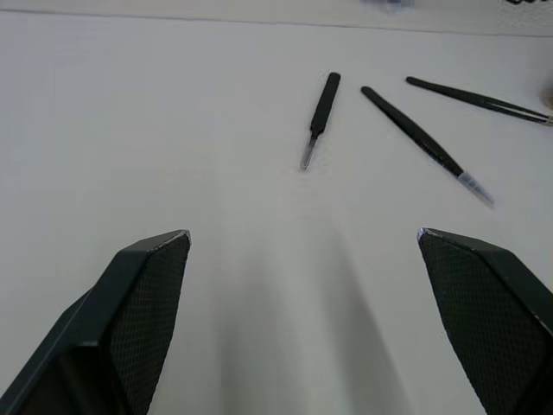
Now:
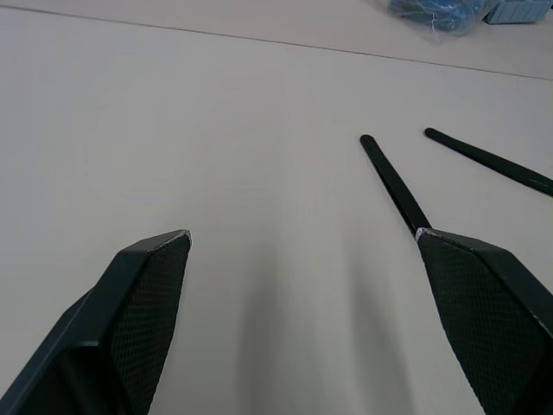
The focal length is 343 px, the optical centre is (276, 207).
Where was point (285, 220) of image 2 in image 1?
[331, 157]
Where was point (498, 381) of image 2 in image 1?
on the gripper
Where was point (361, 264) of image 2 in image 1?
[401, 180]
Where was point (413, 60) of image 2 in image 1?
[378, 27]
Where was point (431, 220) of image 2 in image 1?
[438, 143]
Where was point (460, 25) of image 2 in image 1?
out of view
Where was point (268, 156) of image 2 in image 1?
[295, 112]
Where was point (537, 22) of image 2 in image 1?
out of view
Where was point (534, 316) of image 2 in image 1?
on the gripper
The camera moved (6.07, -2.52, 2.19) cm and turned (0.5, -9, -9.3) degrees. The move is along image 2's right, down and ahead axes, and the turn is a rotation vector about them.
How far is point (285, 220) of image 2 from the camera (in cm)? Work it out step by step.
Match in image 1: (331, 157)
Lens distortion: small
With the camera's turn undone = (331, 157) rotated by (-0.5, 9, 9.3) degrees = (395, 172)
Disparity in x = 395 - 285 = 110 px
Pixels from centre = 395 - 276 = 119 px
Depth = (focal length * move right - pixels from centre * move ahead) / disparity = (343 * 6.07 - 119 * 2.19) / 110 = (2082.01 - 260.61) / 110 = 1821.4 / 110 = 16.6 cm
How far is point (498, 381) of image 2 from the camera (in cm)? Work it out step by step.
Match in image 1: it moves with the camera, so can't triangulate
Depth ≈ 6.6 cm
